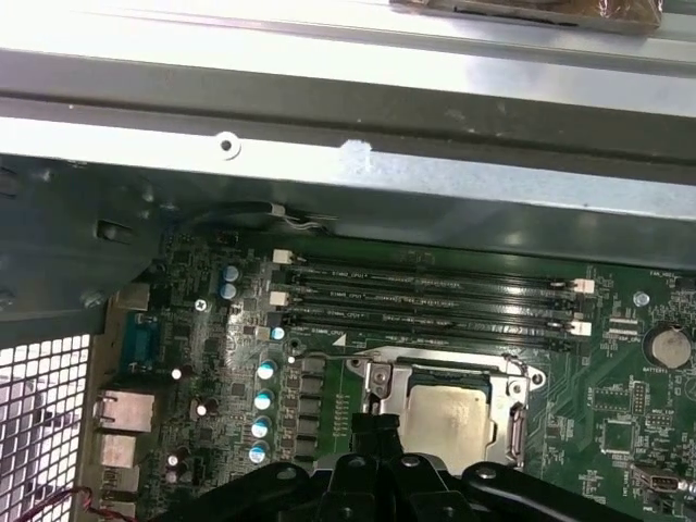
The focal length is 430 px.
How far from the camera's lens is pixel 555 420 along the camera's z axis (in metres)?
0.221

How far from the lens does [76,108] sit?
0.251 feet

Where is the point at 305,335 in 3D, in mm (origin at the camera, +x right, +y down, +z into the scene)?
(-21, 36, 222)

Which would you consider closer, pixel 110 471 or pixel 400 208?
pixel 400 208

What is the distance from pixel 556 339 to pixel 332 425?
0.400 ft

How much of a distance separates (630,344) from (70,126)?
0.838 feet

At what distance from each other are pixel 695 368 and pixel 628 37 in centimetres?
19.5

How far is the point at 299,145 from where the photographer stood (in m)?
0.076

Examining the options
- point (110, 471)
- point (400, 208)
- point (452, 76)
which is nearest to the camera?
point (400, 208)

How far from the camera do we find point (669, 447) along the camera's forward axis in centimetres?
22.1

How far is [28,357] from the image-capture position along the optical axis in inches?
5.84

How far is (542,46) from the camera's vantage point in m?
0.256

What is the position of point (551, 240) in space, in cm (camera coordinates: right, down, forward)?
(8.7, -1.1, 18.2)

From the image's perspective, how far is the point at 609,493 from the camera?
220 mm

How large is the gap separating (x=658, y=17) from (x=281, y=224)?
0.250m

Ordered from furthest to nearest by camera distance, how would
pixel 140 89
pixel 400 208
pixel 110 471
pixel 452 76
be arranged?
pixel 452 76, pixel 110 471, pixel 400 208, pixel 140 89

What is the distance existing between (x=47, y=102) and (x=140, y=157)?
20mm

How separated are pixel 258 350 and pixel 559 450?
163 mm

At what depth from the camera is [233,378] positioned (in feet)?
0.723

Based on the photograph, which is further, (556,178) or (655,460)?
(655,460)

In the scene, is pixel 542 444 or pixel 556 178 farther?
pixel 542 444

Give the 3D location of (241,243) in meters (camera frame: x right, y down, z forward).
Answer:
(-0.054, -0.012, 0.224)

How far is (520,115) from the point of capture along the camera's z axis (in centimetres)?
7.5
